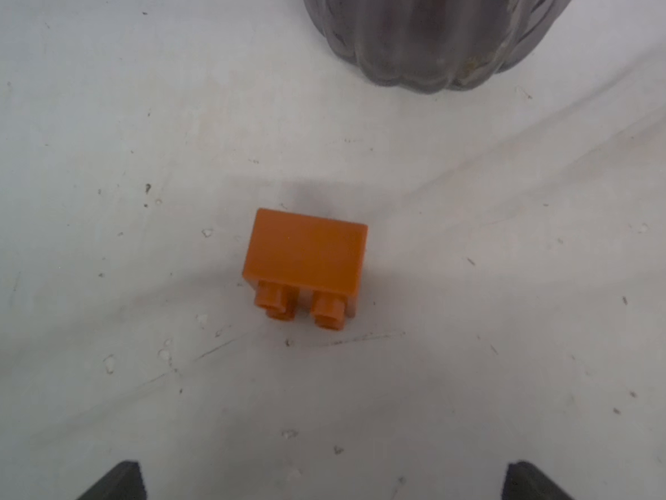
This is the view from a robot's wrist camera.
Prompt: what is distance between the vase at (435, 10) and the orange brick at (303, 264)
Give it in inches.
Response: 3.4 in

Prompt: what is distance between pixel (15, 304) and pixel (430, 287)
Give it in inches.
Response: 5.8 in

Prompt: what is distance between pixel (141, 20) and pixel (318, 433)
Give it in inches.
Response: 7.1 in

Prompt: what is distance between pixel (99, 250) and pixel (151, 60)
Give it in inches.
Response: 3.2 in

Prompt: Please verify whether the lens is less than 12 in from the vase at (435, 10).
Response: yep

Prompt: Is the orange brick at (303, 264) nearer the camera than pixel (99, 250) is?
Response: yep

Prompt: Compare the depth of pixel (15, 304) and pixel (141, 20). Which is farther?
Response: pixel (141, 20)

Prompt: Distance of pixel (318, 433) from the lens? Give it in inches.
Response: 4.6 in

